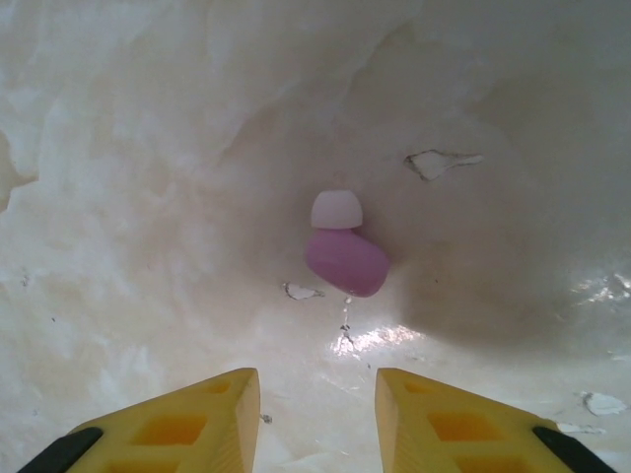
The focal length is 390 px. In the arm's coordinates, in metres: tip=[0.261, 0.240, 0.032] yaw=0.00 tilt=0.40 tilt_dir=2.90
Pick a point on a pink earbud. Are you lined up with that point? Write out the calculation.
Pink earbud: at (345, 258)
Going straight down, the gripper lands at: (347, 335)
Gap right in the picture ≈ 0.001 m
Gap up in the picture ≈ 0.028 m
Picture right, in the arm's axes = (cos(yaw), sin(yaw)) = (cos(0.00), sin(0.00)) = (1.000, 0.000)
Picture up, in the arm's axes = (-sin(yaw), cos(yaw)) = (0.000, 1.000)
Move = gap right · picture right + gap up · picture up = 0.001 · (1.000, 0.000) + 0.028 · (0.000, 1.000) = (0.001, 0.028) m
Target = tip + move = (0.261, 0.240) + (0.001, 0.028) = (0.262, 0.268) m
Length of the move = √(0.001² + 0.028²) = 0.028 m
Lined up (within 0.02 m)? 0.028 ≥ 0.02, so no
